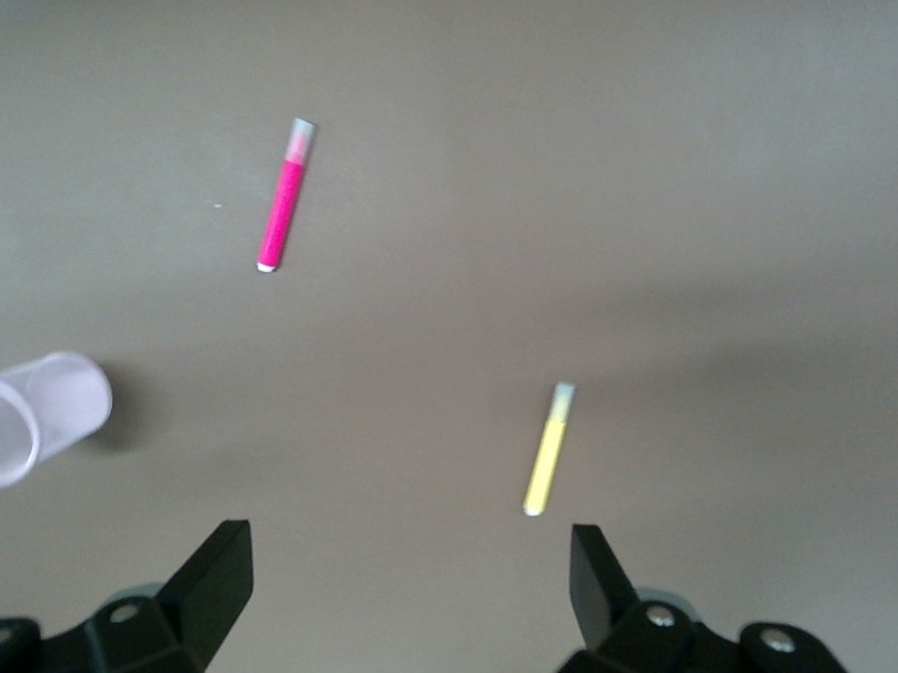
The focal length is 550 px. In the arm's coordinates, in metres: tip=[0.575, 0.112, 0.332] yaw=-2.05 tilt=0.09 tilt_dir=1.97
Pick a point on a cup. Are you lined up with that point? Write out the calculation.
Cup: at (54, 396)
Spot straight below the gripper: (459, 334)
Error right in the image: about -0.337 m
Error up in the image: about -0.039 m
Image right, in the arm's axes = (cos(yaw), sin(yaw)) = (cos(-2.05), sin(-2.05)) = (-0.461, -0.887)
Image up, in the arm's axes = (-sin(yaw), cos(yaw)) = (0.887, -0.461)
Move = error right * image right + error up * image up = -0.337 * (-0.461, -0.887) + (-0.039) * (0.887, -0.461) = (0.121, 0.317) m
New position = tip + move = (0.575, 0.112) + (0.121, 0.317) = (0.696, 0.429) m
Distance to move = sqrt(0.121^2 + 0.317^2) = 0.339 m
Lined up (within 0.02 m)? 0.339 >= 0.02, so no
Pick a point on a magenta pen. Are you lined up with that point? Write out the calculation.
Magenta pen: at (300, 136)
Spot straight below the gripper: (459, 334)
Error right in the image: about -0.134 m
Error up in the image: about 0.174 m
Image right, in the arm's axes = (cos(yaw), sin(yaw)) = (cos(-2.05), sin(-2.05)) = (-0.461, -0.887)
Image up, in the arm's axes = (-sin(yaw), cos(yaw)) = (0.887, -0.461)
Move = error right * image right + error up * image up = -0.134 * (-0.461, -0.887) + 0.174 * (0.887, -0.461) = (0.216, 0.039) m
New position = tip + move = (0.575, 0.112) + (0.216, 0.039) = (0.791, 0.151) m
Distance to move = sqrt(0.216^2 + 0.039^2) = 0.219 m
Lined up (within 0.02 m)? 0.219 >= 0.02, so no
